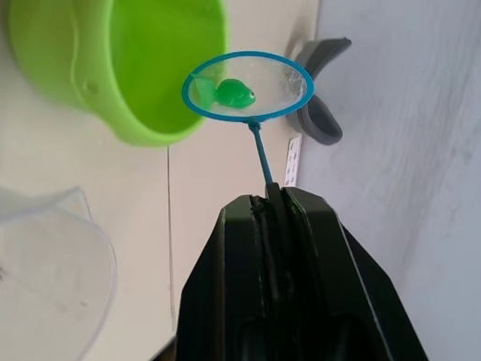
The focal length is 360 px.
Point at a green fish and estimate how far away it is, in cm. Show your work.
Position in the image: (232, 94)
Endpoints: (197, 93), (252, 93)
Apparent size = 252 - 197 = 55 px
Actual size: about 3.0 cm
Depth = focal length * actual size / apparent size = 360 * 3.0 / 55 = 19.6 cm
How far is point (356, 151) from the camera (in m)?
0.69
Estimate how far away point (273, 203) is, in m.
0.08
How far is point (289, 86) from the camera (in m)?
0.20
